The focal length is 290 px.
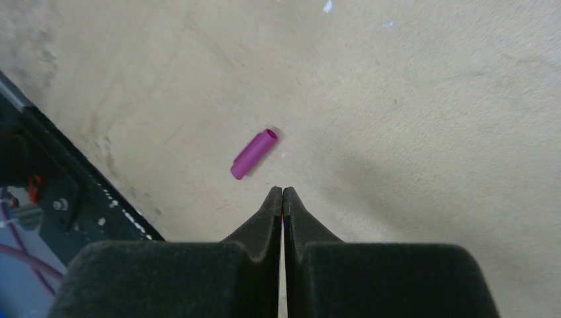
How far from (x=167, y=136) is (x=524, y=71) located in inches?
9.40

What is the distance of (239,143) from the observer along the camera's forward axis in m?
0.210

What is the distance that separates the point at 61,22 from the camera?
0.897 feet

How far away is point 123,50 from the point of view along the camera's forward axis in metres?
0.244

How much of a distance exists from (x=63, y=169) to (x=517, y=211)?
0.380 metres

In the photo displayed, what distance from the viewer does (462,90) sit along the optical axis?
0.147 metres

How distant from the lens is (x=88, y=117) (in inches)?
11.02

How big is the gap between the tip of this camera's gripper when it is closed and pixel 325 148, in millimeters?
50

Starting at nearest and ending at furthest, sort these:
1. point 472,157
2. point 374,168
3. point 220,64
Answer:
1. point 472,157
2. point 374,168
3. point 220,64

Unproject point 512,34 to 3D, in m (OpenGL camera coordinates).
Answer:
(0.109, 0.061, -0.135)

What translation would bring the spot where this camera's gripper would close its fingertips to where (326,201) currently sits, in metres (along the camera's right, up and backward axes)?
(0.028, -0.010, -0.039)

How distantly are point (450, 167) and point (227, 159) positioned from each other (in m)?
0.148

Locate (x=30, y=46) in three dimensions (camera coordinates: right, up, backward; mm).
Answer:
(-272, 124, -301)

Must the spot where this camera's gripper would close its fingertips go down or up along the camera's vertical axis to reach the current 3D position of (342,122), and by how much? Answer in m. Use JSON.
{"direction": "up", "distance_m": 0.041}

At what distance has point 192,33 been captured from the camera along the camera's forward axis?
0.212 m

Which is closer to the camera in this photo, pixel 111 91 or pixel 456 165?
pixel 456 165

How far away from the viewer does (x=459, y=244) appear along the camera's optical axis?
15.9 cm

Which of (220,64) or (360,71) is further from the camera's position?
(220,64)

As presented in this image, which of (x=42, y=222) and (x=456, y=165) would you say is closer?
(x=456, y=165)

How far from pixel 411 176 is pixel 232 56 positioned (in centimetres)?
14.2

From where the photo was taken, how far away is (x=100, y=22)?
25.1 cm

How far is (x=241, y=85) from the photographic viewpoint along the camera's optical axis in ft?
0.662

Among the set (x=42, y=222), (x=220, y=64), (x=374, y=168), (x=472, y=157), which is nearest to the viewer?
(x=472, y=157)

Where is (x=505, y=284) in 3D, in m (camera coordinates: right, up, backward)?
(0.119, -0.066, -0.153)

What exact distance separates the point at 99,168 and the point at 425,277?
0.325m

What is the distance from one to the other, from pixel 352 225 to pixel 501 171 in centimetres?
8.6

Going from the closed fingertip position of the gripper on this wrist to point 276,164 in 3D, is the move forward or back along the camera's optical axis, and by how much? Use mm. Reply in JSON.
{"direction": "forward", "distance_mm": 50}
